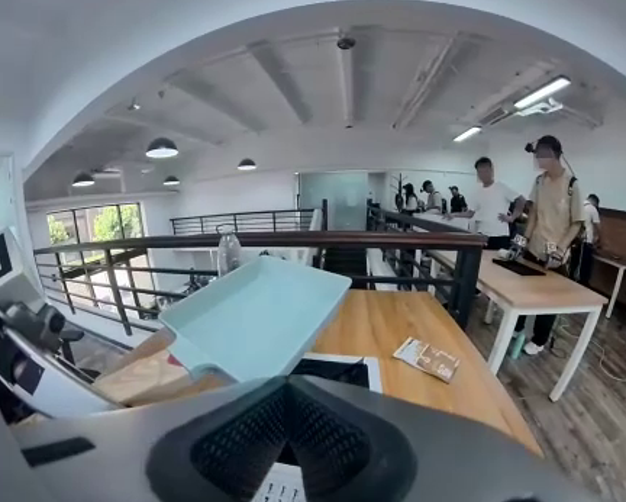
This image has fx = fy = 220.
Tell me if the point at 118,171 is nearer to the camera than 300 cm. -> No.
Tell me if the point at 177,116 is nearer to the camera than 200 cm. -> No.
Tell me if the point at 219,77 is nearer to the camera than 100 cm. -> No.
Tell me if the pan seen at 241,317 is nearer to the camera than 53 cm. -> Yes.
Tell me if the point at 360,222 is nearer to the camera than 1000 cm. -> Yes.
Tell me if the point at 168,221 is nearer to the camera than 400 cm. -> No.
